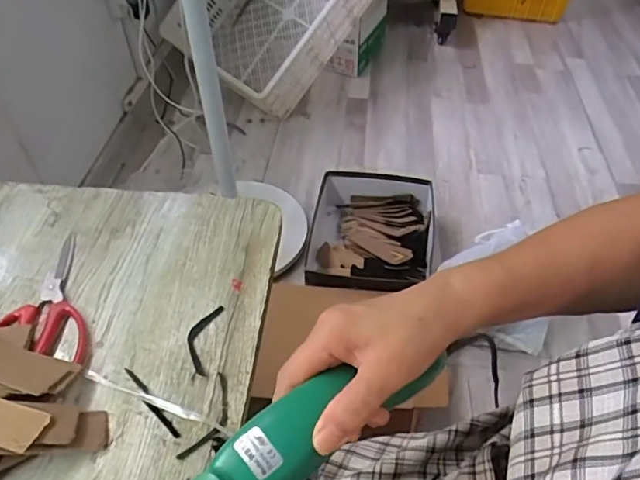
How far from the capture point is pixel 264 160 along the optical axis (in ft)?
5.283

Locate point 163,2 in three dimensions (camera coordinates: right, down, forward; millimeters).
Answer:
(-443, -679, 1544)

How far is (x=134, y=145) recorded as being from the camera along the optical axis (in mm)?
1613

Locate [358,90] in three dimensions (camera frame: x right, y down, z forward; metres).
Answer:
(0.138, -0.530, 1.851)

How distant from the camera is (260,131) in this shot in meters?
1.703

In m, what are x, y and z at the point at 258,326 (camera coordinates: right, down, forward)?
(-0.059, 0.086, 0.533)

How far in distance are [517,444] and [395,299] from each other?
107 millimetres

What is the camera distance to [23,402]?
1.480 feet

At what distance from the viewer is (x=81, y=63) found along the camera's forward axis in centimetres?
166.6

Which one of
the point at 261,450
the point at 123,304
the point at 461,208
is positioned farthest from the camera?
the point at 461,208

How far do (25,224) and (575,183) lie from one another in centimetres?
142.4

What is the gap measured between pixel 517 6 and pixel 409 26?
1.578 ft

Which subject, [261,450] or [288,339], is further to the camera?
[288,339]

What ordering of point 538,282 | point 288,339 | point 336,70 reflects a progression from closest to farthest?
point 538,282 < point 288,339 < point 336,70

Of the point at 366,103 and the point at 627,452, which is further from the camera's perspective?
the point at 366,103

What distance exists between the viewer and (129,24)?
1592 mm

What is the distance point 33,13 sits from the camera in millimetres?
1527

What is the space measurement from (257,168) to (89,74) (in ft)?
1.995

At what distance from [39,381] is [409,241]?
0.921 m

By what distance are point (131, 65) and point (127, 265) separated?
1.284 meters

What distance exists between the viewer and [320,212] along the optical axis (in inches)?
55.68

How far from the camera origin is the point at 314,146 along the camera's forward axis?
5.451 ft

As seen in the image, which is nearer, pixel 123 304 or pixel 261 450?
pixel 261 450
